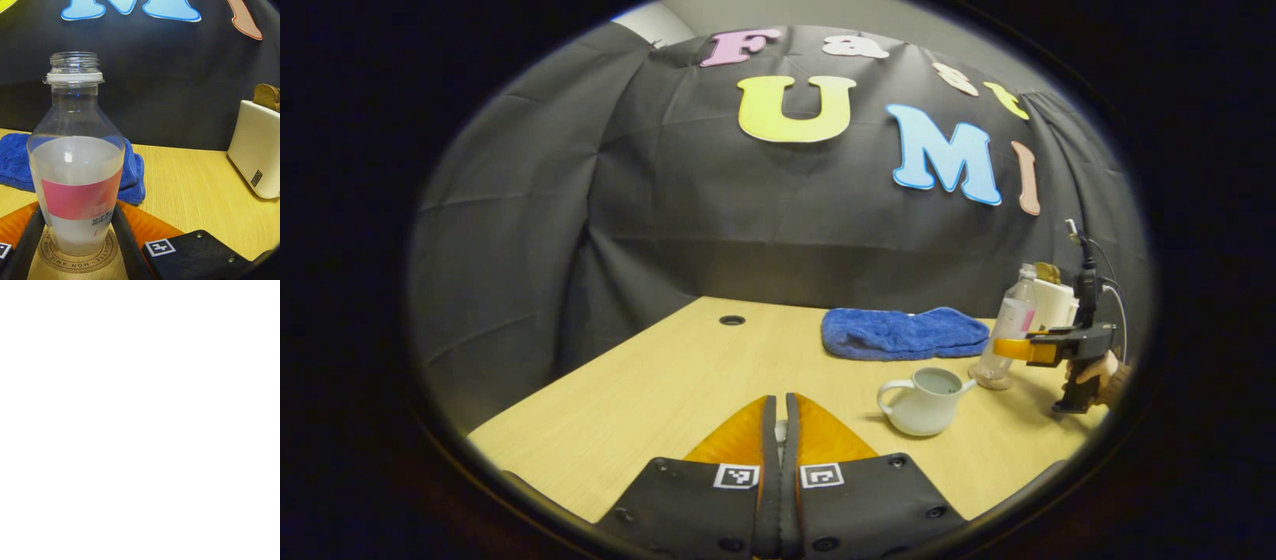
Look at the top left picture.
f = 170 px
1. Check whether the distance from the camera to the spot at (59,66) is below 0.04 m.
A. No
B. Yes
A. No
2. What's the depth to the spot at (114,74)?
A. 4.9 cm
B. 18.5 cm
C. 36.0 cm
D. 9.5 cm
C. 36.0 cm
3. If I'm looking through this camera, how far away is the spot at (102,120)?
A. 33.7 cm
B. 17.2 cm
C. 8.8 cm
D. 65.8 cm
C. 8.8 cm
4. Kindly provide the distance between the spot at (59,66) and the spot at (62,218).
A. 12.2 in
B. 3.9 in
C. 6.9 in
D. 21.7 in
B. 3.9 in
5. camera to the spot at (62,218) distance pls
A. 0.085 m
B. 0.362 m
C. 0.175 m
A. 0.085 m
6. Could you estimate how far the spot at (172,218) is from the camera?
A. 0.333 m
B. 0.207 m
B. 0.207 m
